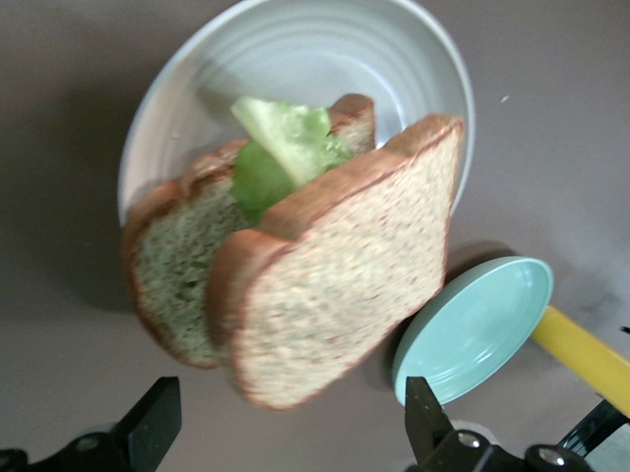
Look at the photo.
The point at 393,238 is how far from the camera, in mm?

143

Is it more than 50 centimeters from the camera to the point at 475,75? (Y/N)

N

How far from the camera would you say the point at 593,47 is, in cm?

27.7

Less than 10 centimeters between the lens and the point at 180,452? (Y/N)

N

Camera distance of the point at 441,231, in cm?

16.2

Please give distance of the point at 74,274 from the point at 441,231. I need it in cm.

18.0

